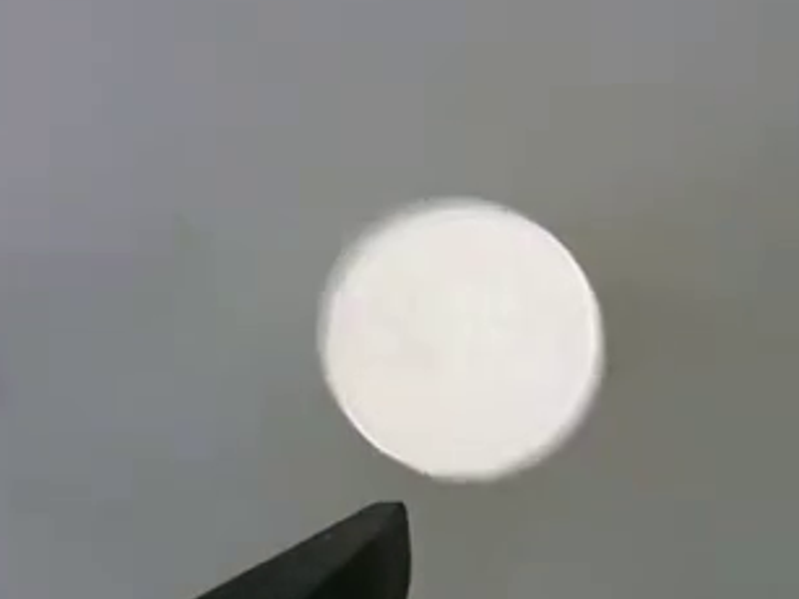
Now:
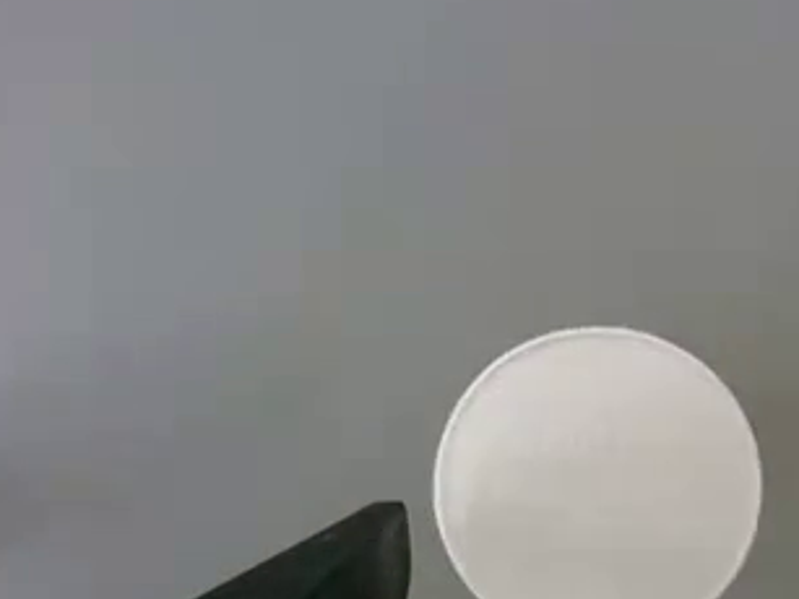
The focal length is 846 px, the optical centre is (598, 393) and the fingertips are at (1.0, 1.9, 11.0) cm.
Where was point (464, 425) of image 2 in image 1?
[345, 287]
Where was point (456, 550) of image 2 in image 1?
[344, 396]
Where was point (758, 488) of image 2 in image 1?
[596, 339]
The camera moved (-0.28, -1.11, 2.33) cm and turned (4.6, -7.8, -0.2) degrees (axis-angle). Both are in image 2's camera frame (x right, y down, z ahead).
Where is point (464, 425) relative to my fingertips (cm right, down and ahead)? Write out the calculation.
Match in image 1: (345, 287)
Lens distortion: small
With the camera's turn undone = (345, 287) rotated by (-4.6, 7.8, 0.2) degrees = (468, 357)
Disparity in y = 357 - 425 = -68 px
Pixels from centre = 357 - 393 = -36 px
Depth = (focal length * move down - pixels from centre * move ahead) / disparity = (846 * (-1.11) - (-36) * 2.33) / (-68) = (-939.06 - (-83.88)) / (-68) = -855.18 / (-68) = 12.6 cm
Right of the camera = (x - centre x) * depth / focal length = (464 - 598) * 12.6 / 846 = -2.0 cm
Down from the camera = (y - centre y) * depth / focal length = (425 - 393) * 12.6 / 846 = 0.5 cm
Offset = (right, down, depth) - fingertips = (-2.0, 0.5, 12.6) - (1.0, 1.9, 11.0) = (-3.0, -1.4, 1.6) cm
If I closed now, would that point be between the fingertips? no
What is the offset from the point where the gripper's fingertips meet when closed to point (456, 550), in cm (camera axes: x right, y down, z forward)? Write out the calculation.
Match in image 1: (344, 396)
Lens distortion: small
With the camera's turn undone = (344, 396) rotated by (-4.6, 7.8, 0.2) degrees = (465, 462)
Disparity in y = 462 - 550 = -88 px
Pixels from centre = 462 - 393 = 69 px
Depth = (focal length * move down - pixels from centre * move ahead) / disparity = (846 * (-1.11) - 69 * 2.33) / (-88) = (-939.06 - 160.77) / (-88) = -1099.83 / (-88) = 12.5 cm
Right of the camera = (x - centre x) * depth / focal length = (456 - 598) * 12.5 / 846 = -2.1 cm
Down from the camera = (y - centre y) * depth / focal length = (550 - 393) * 12.5 / 846 = 2.3 cm
Offset = (right, down, depth) - fingertips = (-2.1, 2.3, 12.5) - (1.0, 1.9, 11.0) = (-3.1, 0.4, 1.5) cm
If I closed now, would that point be between the fingertips? maybe
